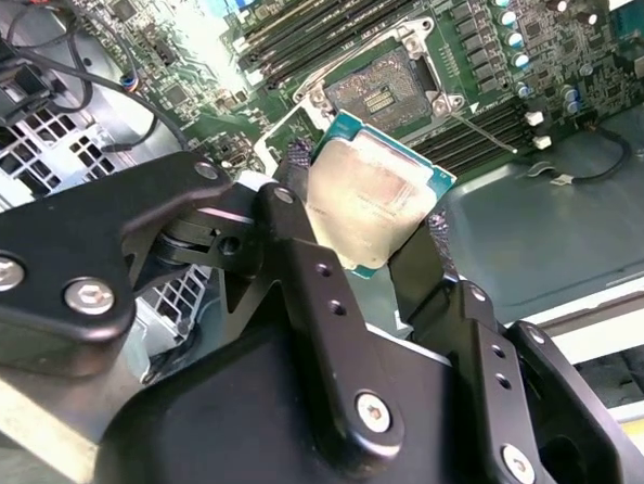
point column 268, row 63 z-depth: 27.9 cm
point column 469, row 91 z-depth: 28.9 cm
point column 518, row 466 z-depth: 6.7 cm
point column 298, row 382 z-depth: 6.9 cm
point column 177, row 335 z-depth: 33.2 cm
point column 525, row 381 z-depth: 10.6 cm
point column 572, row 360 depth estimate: 22.0 cm
